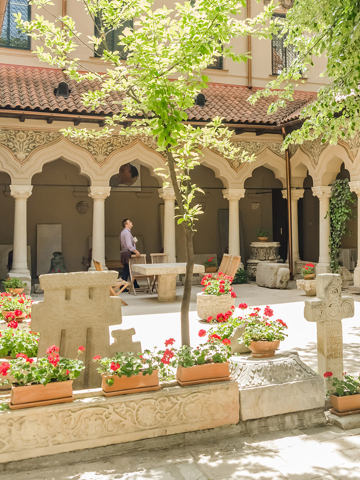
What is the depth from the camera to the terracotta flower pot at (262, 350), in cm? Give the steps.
Edges: (248, 346), (279, 345)
Real size parallel to the image plane: about 27.2 cm
Size in the image = sqrt((279 - 248)^2 + (346 - 345)^2) = 31 px
Focal length: about 560 px
Depth = focal length * real size / size in the image = 560 * 27.2 / 31 = 491.4 cm
